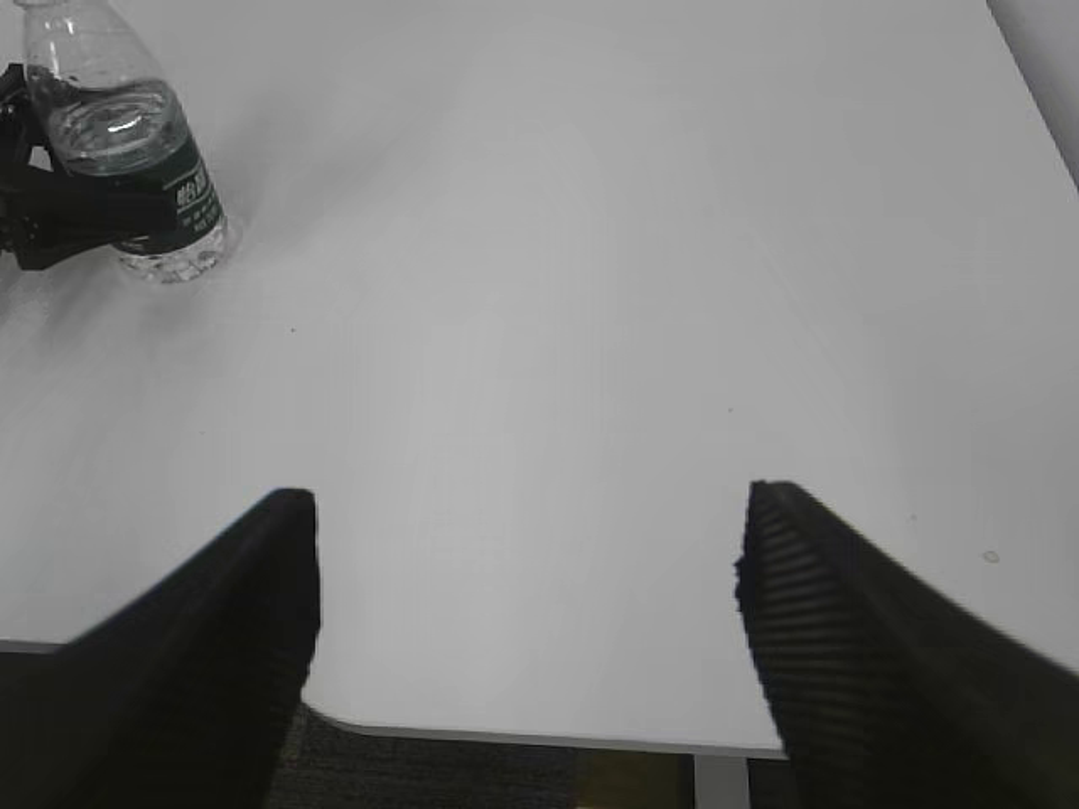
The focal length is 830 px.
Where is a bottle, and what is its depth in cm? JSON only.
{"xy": [103, 100], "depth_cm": 36.9}
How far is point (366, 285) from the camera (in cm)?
45.3
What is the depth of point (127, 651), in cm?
7.8
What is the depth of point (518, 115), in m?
0.541
